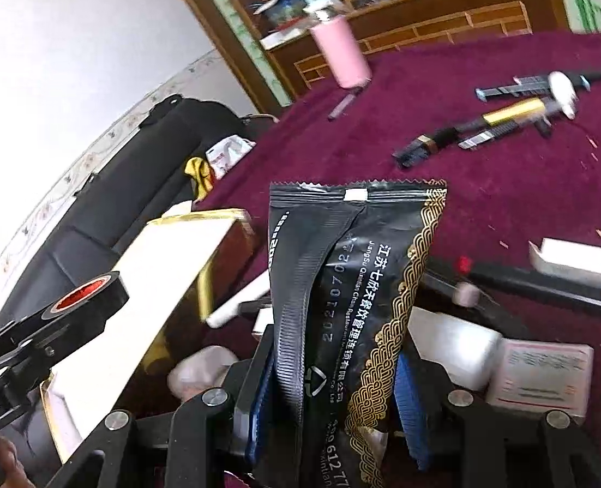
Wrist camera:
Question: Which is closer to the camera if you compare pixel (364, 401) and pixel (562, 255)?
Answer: pixel (364, 401)

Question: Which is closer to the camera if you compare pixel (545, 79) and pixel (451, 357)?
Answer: pixel (451, 357)

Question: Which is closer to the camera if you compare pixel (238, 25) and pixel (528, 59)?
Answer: pixel (528, 59)

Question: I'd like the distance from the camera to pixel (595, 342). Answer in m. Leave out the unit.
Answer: 0.126

